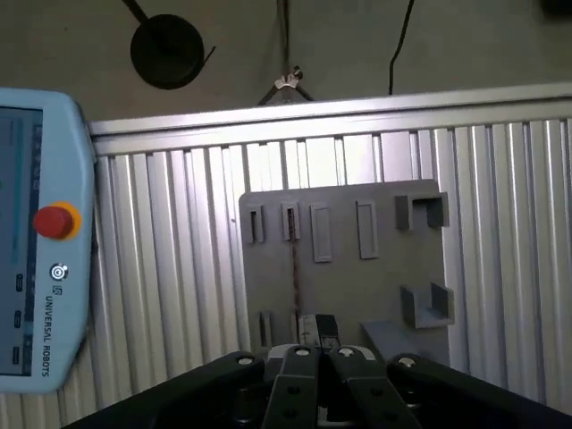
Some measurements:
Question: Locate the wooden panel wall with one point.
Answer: no wooden panel wall visible

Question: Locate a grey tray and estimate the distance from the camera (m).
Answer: [375, 287], 0.365 meters

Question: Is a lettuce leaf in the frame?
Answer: no

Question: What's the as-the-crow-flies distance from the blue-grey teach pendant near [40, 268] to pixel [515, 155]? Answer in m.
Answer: 0.491

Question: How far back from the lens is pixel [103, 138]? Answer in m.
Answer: 0.370

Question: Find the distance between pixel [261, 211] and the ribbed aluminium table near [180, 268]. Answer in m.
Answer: 0.109

